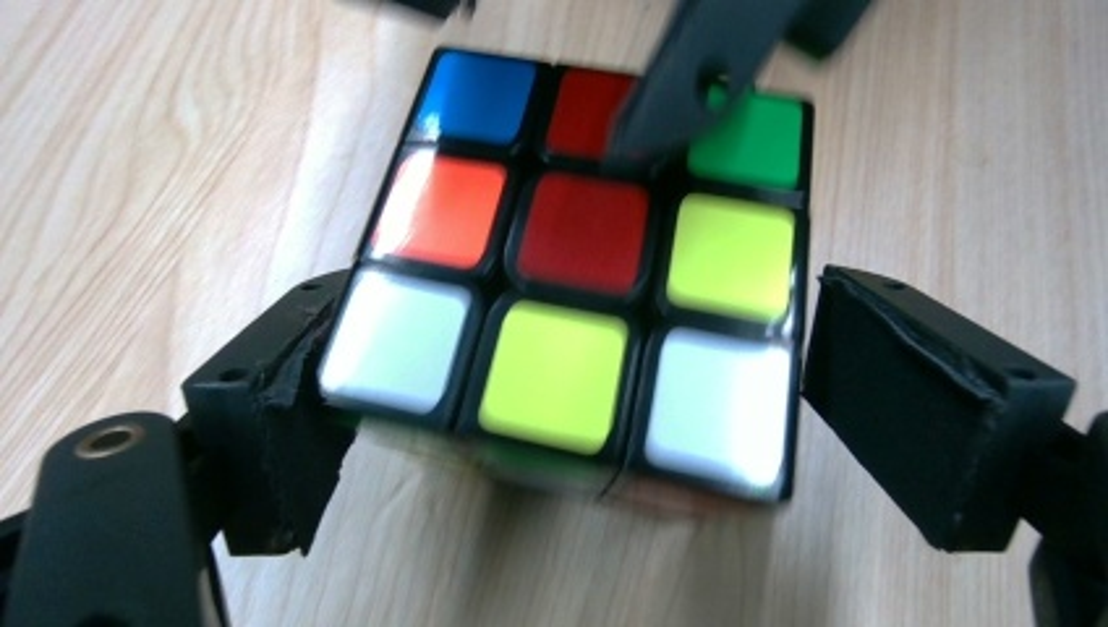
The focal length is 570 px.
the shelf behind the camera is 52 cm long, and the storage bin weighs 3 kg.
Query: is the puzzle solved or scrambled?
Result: it's scrambled, with mixed colours on the face you can see.
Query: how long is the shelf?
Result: the shelf is 52 cm long.
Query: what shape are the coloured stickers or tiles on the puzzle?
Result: they're squares with slightly rounded corners.
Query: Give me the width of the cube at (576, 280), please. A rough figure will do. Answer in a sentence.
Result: It measures about 0.05 metres.
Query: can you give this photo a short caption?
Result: robot gripper around a scrambled puzzle cube
